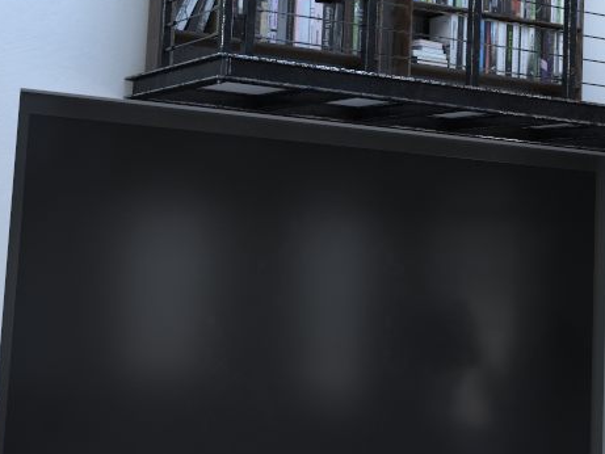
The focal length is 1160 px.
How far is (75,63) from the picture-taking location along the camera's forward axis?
4.88 m

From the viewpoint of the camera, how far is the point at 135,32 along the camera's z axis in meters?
5.01

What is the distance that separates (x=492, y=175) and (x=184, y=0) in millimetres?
2075

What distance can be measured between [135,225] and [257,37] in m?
1.26

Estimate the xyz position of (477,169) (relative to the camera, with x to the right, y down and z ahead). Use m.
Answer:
(0.89, -0.30, 6.09)

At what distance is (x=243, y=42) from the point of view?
4257 mm

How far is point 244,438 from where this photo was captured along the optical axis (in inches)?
214

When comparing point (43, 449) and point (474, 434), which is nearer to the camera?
point (43, 449)

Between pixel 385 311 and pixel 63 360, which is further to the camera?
pixel 385 311

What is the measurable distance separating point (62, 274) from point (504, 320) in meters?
2.40

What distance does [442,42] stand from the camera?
5582mm

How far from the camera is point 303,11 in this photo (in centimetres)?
514

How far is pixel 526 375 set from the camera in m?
6.26

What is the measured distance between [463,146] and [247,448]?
188cm

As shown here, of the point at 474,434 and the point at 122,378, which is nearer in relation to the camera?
the point at 122,378

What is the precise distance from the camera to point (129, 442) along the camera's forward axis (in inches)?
203

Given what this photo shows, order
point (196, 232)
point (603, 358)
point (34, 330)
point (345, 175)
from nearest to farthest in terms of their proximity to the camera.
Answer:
1. point (34, 330)
2. point (196, 232)
3. point (345, 175)
4. point (603, 358)

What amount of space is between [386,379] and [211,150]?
1.44 meters

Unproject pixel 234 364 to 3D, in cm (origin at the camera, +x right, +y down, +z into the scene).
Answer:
(-32, 62, 542)

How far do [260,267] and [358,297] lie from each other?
0.56m

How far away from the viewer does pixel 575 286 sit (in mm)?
6419

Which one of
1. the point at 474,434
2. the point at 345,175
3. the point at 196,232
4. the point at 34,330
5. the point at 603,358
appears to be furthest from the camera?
the point at 603,358

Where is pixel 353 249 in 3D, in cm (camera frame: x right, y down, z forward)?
(24, 11, 573)
